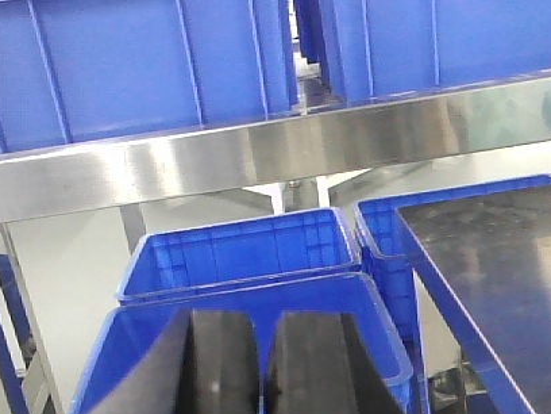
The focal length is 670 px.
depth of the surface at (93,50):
62.4cm
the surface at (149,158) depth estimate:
60.9cm
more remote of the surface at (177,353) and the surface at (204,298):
the surface at (204,298)
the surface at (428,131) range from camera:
61.5cm
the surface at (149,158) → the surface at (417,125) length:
24.7cm
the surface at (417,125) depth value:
61.3cm
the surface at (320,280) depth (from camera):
109.6cm
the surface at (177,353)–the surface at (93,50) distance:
57.2cm
